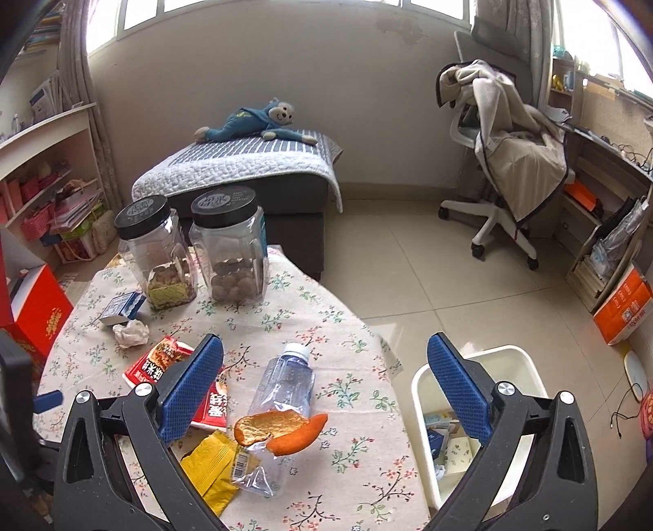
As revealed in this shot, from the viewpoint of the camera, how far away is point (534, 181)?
1.930 ft

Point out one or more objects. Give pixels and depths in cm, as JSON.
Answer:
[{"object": "bin", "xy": [526, 368], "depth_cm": 28.1}]

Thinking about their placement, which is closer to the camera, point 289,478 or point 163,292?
point 289,478

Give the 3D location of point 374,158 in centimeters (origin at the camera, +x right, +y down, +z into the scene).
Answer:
(23.6, -53.5, 115.1)

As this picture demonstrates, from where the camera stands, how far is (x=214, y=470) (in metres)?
0.169

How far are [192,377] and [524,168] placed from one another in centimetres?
93.5

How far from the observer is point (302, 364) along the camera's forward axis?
0.255 metres

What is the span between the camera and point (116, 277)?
0.386 m

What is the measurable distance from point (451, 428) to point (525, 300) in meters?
0.631

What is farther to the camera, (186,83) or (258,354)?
(186,83)

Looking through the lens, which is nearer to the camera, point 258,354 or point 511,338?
point 258,354

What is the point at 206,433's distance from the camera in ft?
0.708

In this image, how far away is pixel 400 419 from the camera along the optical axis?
0.248 m

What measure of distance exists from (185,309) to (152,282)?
7.0 cm

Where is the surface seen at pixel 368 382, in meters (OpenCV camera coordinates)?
(0.051, 0.140, 0.282)

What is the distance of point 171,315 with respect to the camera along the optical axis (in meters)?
0.344

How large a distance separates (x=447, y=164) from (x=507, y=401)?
1.426m

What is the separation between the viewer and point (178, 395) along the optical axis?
0.067m
